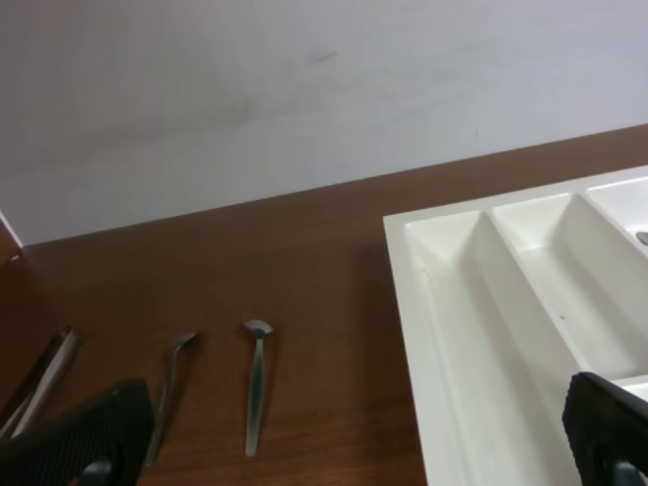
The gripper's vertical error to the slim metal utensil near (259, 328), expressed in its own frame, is 7 inches down.
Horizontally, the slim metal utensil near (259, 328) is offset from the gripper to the left.
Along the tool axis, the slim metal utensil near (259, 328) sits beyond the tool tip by 10 inches.
